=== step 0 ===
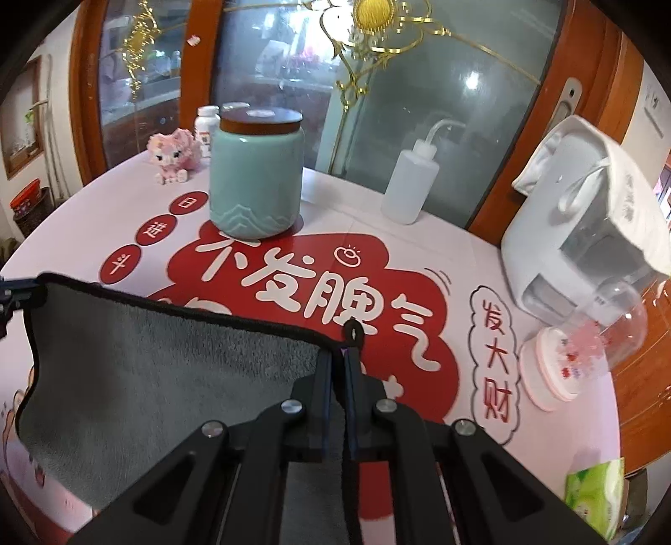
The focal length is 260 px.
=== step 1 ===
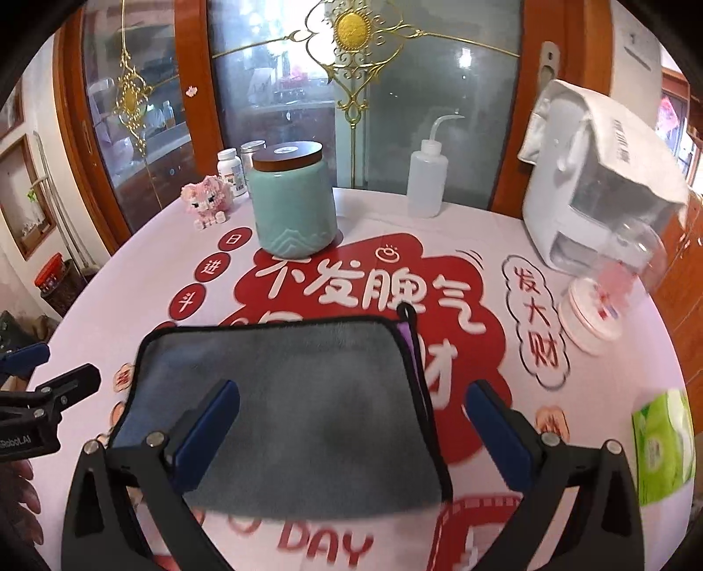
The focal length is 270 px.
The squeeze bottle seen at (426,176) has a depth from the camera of 0.377 m.
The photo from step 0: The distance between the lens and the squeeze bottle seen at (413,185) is 0.332 m.
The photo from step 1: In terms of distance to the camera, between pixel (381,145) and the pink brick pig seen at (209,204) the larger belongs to pixel (381,145).
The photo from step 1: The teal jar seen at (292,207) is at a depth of 0.293 m.
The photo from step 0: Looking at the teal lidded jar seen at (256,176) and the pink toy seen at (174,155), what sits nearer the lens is the teal lidded jar.
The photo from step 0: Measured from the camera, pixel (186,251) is 0.252 m away.
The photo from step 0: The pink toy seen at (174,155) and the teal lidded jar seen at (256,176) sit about 0.220 m from each other.
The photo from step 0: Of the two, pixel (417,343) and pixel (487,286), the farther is pixel (487,286).
